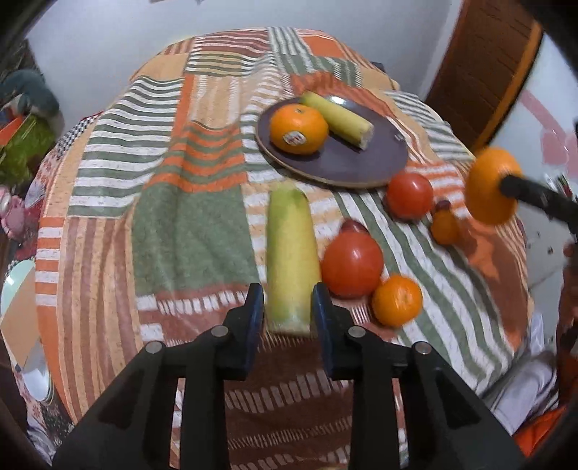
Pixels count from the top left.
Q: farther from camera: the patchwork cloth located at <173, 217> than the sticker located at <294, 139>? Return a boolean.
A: false
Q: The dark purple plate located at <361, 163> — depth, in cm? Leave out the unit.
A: 24.0
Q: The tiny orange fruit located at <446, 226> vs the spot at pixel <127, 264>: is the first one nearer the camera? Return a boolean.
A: false
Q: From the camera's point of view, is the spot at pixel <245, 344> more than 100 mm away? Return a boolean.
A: false
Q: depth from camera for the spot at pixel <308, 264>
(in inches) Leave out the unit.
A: 5.5
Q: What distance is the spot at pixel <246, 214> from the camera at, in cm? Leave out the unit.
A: 19.0
